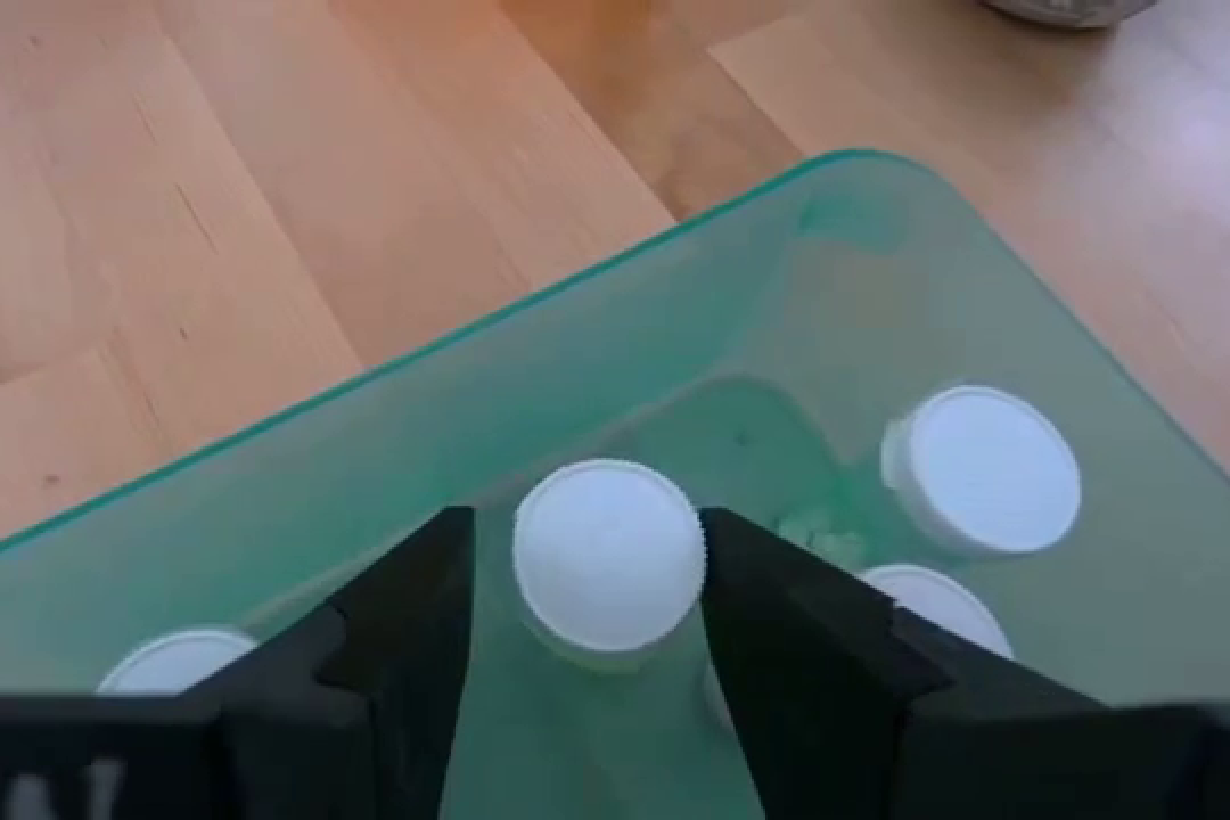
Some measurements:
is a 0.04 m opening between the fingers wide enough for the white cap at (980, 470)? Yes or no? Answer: Yes.
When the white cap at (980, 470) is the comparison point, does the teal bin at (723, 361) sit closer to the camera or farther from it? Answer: farther
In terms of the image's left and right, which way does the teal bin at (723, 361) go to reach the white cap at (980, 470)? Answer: right
